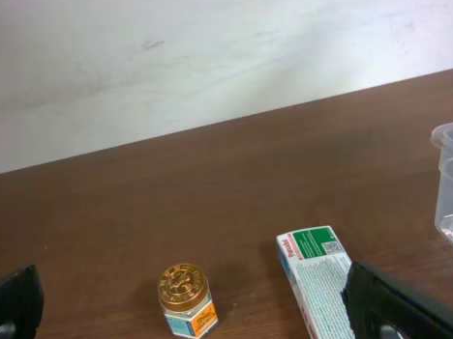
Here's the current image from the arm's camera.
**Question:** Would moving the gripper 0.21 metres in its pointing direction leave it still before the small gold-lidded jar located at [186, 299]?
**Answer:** Nope

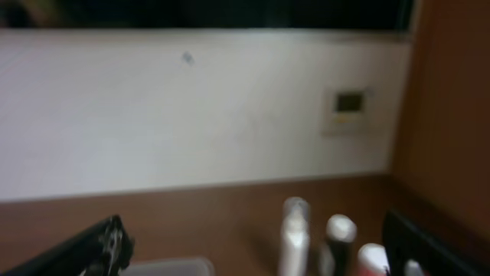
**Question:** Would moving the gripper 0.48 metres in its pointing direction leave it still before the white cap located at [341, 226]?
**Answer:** Nope

